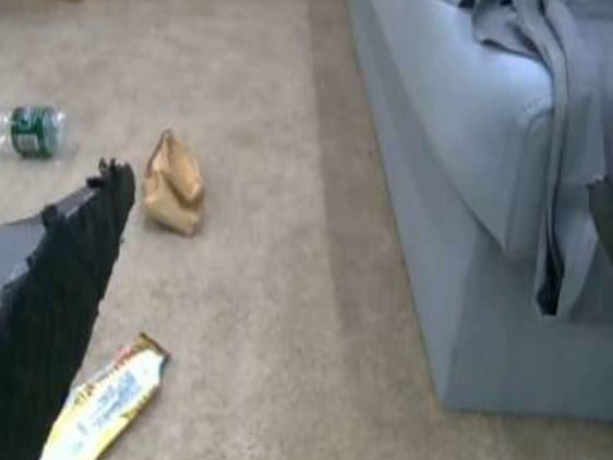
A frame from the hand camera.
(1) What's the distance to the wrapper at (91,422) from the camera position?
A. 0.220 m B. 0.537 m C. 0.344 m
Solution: B
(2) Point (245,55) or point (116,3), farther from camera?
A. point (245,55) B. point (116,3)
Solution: B
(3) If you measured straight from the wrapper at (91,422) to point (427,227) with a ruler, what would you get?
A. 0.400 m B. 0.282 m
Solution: A
